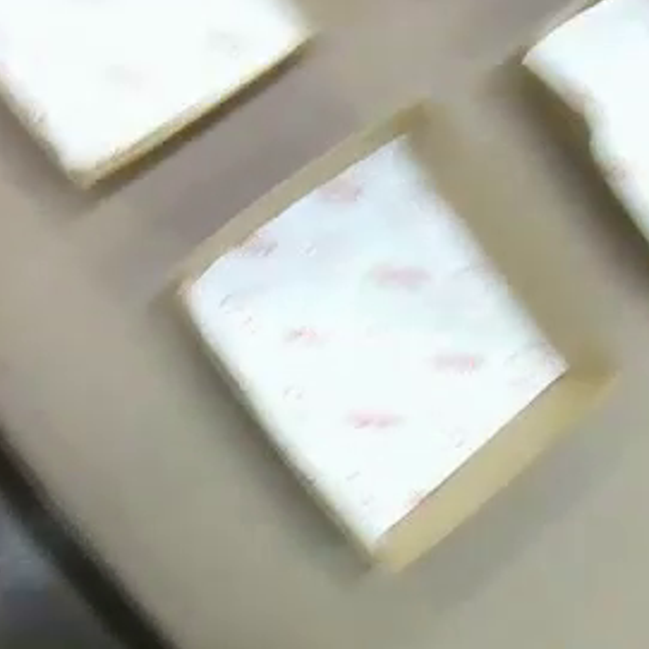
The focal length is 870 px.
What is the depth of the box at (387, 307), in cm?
36.3
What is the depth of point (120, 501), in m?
0.334
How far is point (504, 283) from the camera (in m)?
0.381
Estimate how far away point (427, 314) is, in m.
0.370
